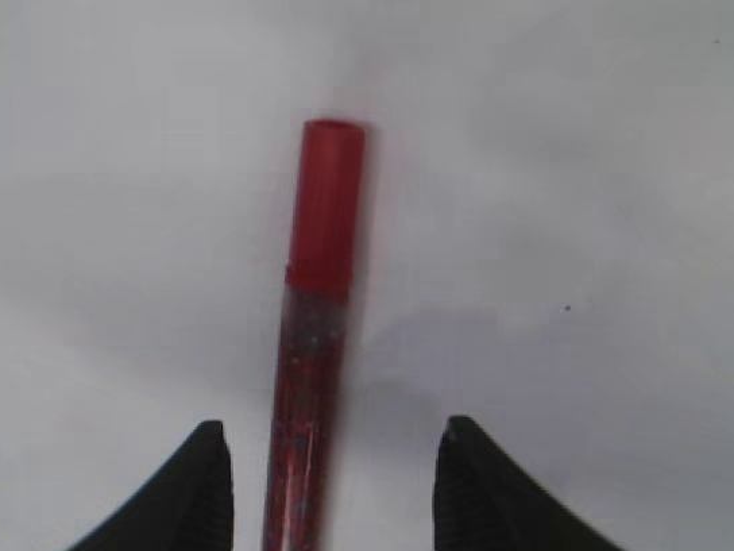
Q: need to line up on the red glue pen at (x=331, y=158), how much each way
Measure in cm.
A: 0.1cm to the right and 4.6cm up, then it's aligned.
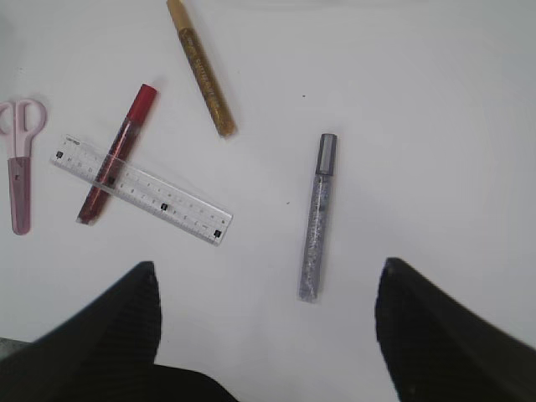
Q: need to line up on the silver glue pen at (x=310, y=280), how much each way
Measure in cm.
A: 3.6cm to the right and 11.9cm down, then it's aligned.
